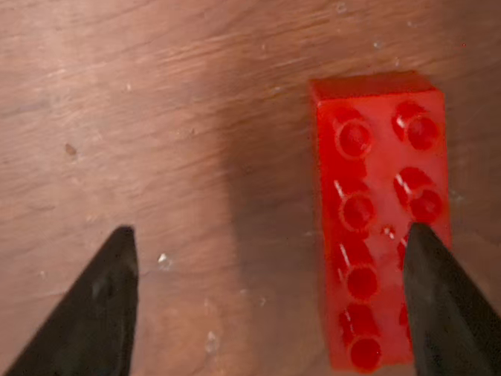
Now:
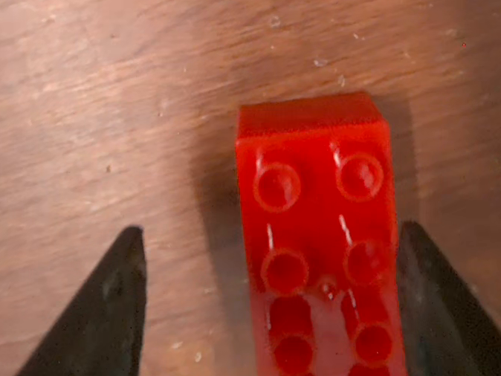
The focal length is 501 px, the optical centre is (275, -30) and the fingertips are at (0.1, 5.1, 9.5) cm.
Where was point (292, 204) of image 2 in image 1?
[366, 154]
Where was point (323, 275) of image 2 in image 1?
[387, 218]
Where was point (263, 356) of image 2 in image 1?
[332, 289]
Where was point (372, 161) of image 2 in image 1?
[432, 122]
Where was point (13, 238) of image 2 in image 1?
[106, 189]
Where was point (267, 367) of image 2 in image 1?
[335, 300]
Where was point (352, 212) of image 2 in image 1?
[414, 165]
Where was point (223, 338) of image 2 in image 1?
[283, 285]
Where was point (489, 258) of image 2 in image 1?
out of view
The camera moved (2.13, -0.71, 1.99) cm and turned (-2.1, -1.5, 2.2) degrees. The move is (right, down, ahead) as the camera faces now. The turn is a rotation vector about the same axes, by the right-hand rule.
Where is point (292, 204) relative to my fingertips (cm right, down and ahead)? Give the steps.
Same point in image 1: (366, 154)
Lens distortion: small
Corrected for the turn = (366, 154) rotated by (2.1, 1.5, -2.2) degrees = (385, 131)
Disparity in x = 385 − 292 = 93 px
Pixels from centre = 385 − 275 = 110 px
Depth = (focal length × move right − pixels from centre × move ahead) ÷ disparity = (501 × 2.13 − 110 × 1.99) ÷ 93 = (1067.13 − 218.9) ÷ 93 = 848.23 ÷ 93 = 9.1 cm
Right of the camera ≈ 0.3 cm
Down from the camera ≈ 4.0 cm
Offset = (right, down, depth) − fingertips = (0.3, 4.0, 9.1) − (0.1, 5.1, 9.5) = (0.2, -1.1, -0.4) cm
Between the fingers? maybe
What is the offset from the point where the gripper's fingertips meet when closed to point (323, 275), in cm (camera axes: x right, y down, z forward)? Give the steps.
Same point in image 1: (387, 218)
Lens distortion: small
Corrected for the turn = (387, 218) rotated by (2.1, 1.5, -2.2) degrees = (408, 192)
Disparity in x = 408 − 323 = 85 px
Pixels from centre = 408 − 275 = 133 px
Depth = (focal length × move right − pixels from centre × move ahead) ÷ disparity = (501 × 2.13 − 133 × 1.99) ÷ 85 = (1067.13 − 264.67) ÷ 85 = 802.46 ÷ 85 = 9.4 cm
Right of the camera ≈ 0.9 cm
Down from the camera ≈ 5.4 cm
Offset = (right, down, depth) − fingertips = (0.9, 5.4, 9.4) − (0.1, 5.1, 9.5) = (0.8, 0.3, -0.1) cm
Between the fingers? yes
